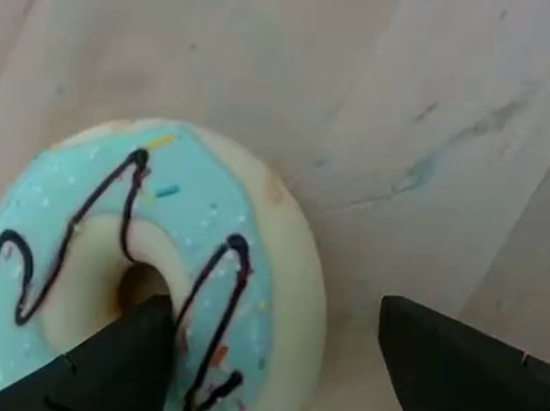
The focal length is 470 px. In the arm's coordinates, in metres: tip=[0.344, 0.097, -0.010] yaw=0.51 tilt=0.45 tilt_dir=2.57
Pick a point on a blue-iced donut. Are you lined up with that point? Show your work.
Blue-iced donut: pixel (148, 290)
Going straight down, the gripper lands at: (275, 311)
Error right in the image ~ -0.027 m
Error up in the image ~ 0.005 m
Image right, in the arm's axes = (cos(yaw), sin(yaw)) = (cos(0.51), sin(0.51)) = (0.873, 0.488)
Image up, in the arm's axes = (-sin(yaw), cos(yaw)) = (-0.488, 0.873)
Move = error right * image right + error up * image up = -0.027 * (0.873, 0.488) + 0.005 * (-0.488, 0.873) = (-0.026, -0.009) m
Goal = tip + move = (0.344, 0.097) + (-0.026, -0.009) = (0.318, 0.088) m
Distance to move = sqrt((-0.026)**2 + (-0.009)**2) = 0.028 m
Lined up (within 0.02 m)? 0.028 >= 0.02, so no
